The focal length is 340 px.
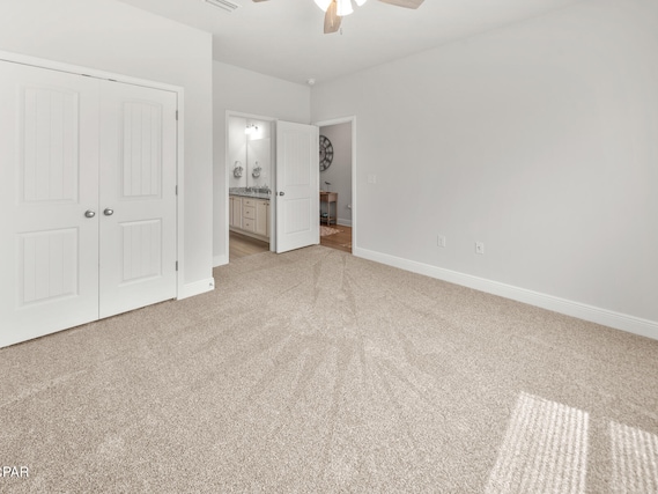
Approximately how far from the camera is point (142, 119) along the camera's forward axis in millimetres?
2893

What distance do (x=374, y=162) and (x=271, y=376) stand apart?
3.51 meters

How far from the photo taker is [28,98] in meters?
2.29

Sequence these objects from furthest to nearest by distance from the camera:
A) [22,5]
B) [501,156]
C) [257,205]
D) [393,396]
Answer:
[257,205] > [501,156] > [22,5] > [393,396]

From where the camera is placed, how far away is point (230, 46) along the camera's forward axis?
3801 millimetres

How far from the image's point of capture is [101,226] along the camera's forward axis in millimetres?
2711

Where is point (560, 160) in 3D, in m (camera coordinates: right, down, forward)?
(2.07, -0.78, 3.11)

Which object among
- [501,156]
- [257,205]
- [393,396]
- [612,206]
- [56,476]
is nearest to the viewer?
[56,476]

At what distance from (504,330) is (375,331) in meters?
1.06

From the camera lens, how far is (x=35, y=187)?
7.75ft

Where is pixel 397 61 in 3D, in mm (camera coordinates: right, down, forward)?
(861, -2360, 4325)

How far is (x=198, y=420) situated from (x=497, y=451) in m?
1.40

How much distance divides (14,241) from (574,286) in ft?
14.9

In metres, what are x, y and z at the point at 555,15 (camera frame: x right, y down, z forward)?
(1.99, -2.04, 3.04)

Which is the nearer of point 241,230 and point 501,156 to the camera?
point 501,156

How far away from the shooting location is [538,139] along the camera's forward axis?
3223mm

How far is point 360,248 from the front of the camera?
16.8 feet

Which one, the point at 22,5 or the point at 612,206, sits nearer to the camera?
the point at 22,5

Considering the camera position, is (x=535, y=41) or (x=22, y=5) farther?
(x=535, y=41)

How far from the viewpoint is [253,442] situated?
4.98 ft

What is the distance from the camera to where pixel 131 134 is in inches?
111

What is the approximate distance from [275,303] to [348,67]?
3.38 metres

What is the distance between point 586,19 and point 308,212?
3.95 meters
